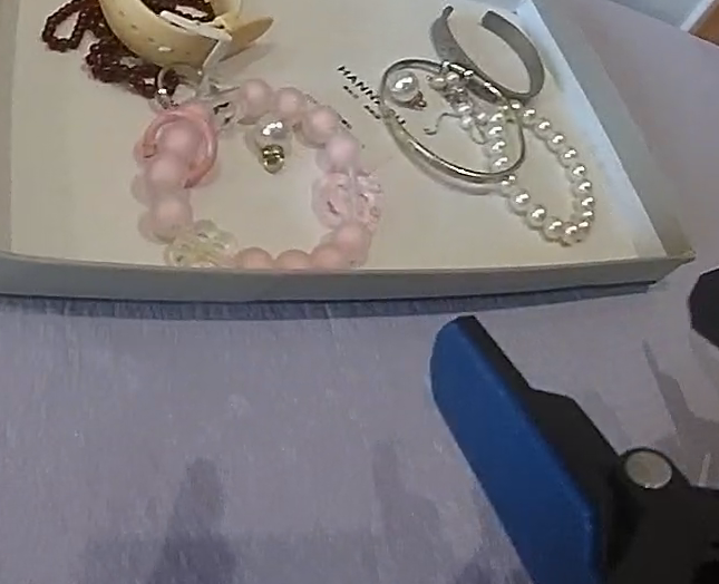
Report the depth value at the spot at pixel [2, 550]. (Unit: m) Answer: 0.143
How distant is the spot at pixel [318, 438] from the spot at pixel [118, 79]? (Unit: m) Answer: 0.137
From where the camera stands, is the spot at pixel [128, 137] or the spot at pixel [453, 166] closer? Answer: spot at pixel [128, 137]
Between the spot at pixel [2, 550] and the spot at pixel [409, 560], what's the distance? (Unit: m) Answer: 0.114
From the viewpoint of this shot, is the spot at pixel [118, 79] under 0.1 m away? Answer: no
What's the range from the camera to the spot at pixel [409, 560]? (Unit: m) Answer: 0.197
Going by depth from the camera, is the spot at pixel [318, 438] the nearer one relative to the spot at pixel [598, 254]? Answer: yes
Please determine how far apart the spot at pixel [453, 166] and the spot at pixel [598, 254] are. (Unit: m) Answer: 0.088
